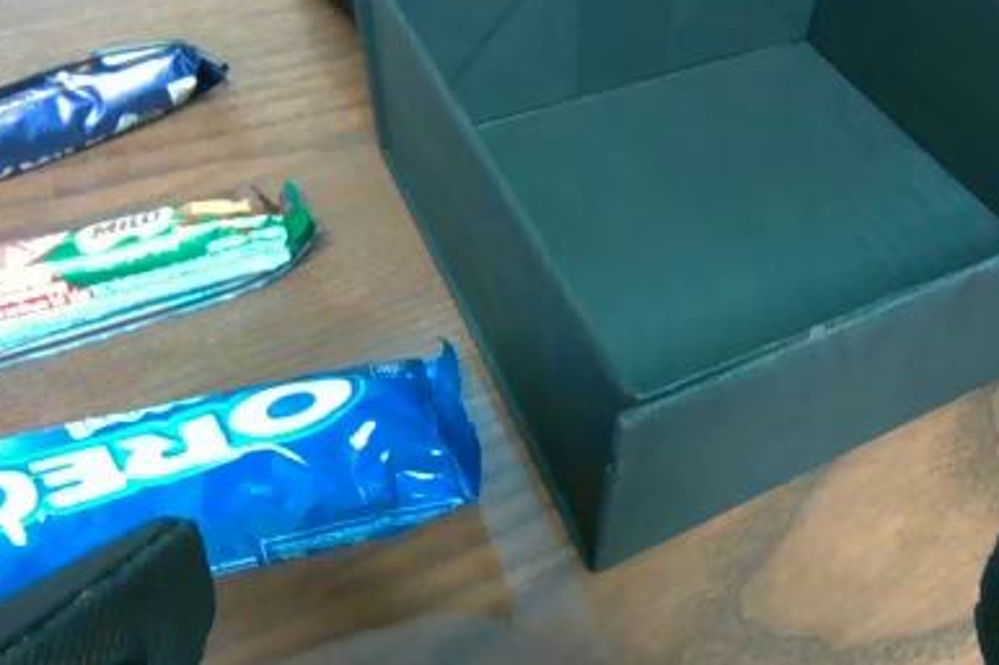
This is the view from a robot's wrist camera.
the Oreo packet near (309, 461) distance along gripper axis	9 centimetres.
the dark-blue glossy plastic snack packet near (21, 125) distance along gripper axis	21 centimetres.
fingertips → the green packet near (3, 304)	22 centimetres.
